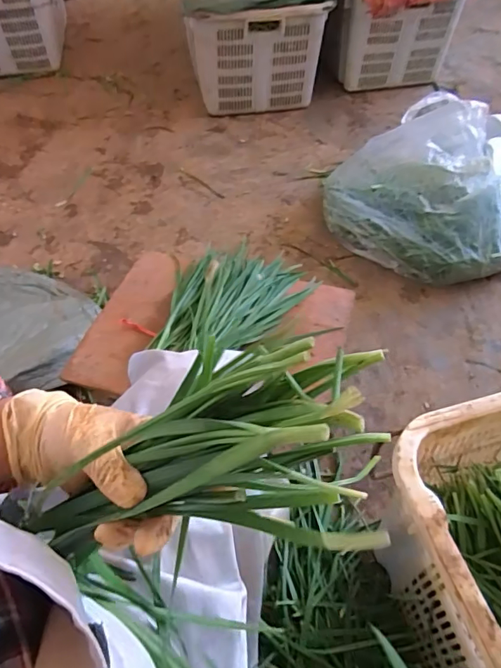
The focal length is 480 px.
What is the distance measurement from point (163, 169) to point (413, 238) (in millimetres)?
768

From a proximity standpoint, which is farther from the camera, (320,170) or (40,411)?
(320,170)

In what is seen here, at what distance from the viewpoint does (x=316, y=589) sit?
2.418ft

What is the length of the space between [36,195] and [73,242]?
23.5 cm

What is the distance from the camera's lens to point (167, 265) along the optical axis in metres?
0.899

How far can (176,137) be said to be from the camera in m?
1.522

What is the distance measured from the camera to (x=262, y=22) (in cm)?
137.1

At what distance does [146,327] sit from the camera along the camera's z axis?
0.804 m

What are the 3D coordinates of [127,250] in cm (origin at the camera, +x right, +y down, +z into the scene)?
(-31.9, -21.6, 123.0)

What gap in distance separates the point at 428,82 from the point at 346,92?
0.933 feet

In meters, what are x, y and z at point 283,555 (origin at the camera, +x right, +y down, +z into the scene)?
(0.053, 0.358, 0.780)

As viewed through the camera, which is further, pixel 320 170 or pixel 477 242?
pixel 320 170

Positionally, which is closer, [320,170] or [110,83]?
[320,170]

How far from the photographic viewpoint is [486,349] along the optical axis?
104.6 centimetres

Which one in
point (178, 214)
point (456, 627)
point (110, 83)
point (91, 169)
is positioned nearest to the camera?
point (456, 627)

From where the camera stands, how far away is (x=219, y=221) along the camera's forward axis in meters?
1.279

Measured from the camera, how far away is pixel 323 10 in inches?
54.05

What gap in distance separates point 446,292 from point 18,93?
1.551m

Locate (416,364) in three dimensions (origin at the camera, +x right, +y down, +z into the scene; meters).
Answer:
(0.358, 0.064, 1.034)

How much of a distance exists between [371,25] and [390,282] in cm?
90.7

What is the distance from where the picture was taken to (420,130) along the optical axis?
3.842 ft

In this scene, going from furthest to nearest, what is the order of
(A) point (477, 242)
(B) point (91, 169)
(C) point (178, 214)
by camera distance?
(B) point (91, 169), (C) point (178, 214), (A) point (477, 242)

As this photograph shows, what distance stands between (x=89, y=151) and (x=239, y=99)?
514 mm
